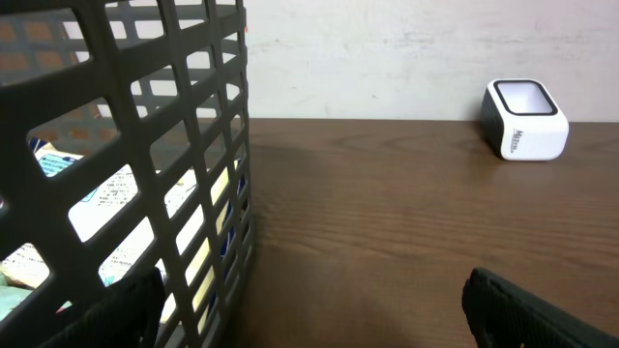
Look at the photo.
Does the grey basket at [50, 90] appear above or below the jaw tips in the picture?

above

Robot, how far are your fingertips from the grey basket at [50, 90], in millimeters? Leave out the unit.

83

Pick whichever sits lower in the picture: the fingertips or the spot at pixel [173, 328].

the spot at pixel [173, 328]

